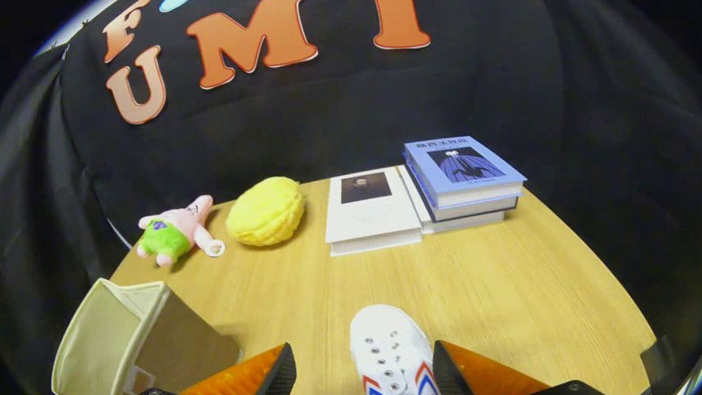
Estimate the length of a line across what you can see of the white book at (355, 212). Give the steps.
Physical size ≈ 15.6 cm
Edges: (326, 217), (410, 203)
Size in pixels = √((410 - 326)² + (217 - 203)²) = 85 px
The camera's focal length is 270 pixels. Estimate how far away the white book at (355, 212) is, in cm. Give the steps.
Depth = focal length × physical size / size in pixels = 270 × 15.6 / 85 = 49.6 cm
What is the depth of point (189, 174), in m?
0.75
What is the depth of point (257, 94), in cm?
61.2
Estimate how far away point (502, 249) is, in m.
0.38
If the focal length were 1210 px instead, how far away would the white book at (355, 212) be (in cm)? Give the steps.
Depth = focal length × physical size / size in pixels = 1210 × 15.6 / 85 = 222.1 cm
